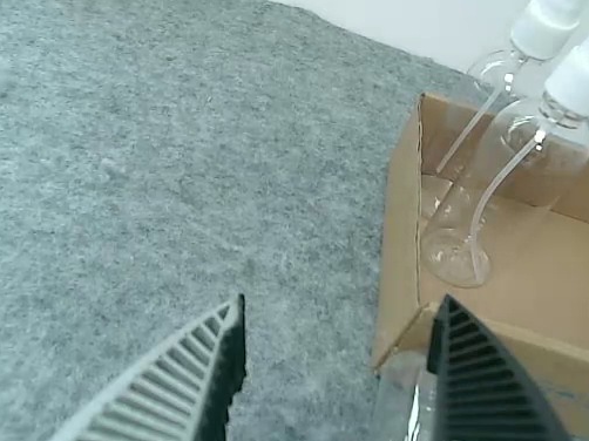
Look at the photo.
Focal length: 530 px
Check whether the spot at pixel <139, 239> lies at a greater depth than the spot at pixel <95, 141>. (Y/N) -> N
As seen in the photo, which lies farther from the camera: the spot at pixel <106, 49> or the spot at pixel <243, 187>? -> the spot at pixel <106, 49>
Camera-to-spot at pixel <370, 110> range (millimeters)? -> 386 mm
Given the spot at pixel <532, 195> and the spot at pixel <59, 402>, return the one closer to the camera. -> the spot at pixel <59, 402>
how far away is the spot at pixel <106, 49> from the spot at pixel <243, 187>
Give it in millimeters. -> 155 mm
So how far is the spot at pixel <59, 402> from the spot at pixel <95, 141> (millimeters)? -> 152 mm
